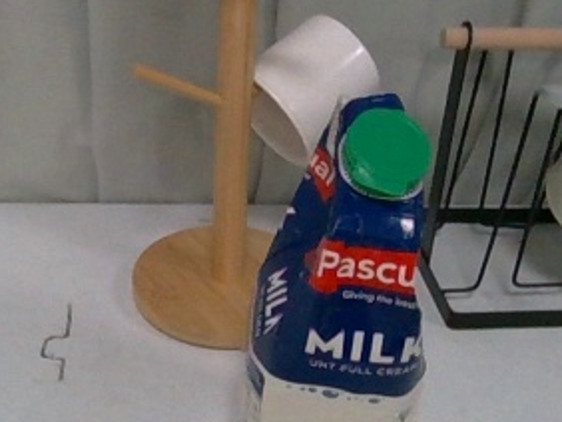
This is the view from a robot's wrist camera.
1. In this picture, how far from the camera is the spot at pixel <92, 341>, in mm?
486 mm
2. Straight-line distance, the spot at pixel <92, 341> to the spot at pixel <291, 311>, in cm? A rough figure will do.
23 cm
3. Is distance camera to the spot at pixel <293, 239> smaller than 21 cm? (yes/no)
No
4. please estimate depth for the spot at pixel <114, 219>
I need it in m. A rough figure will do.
0.61 m
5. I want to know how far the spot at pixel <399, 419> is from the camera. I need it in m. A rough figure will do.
0.32 m
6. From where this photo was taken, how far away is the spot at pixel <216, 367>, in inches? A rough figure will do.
19 in
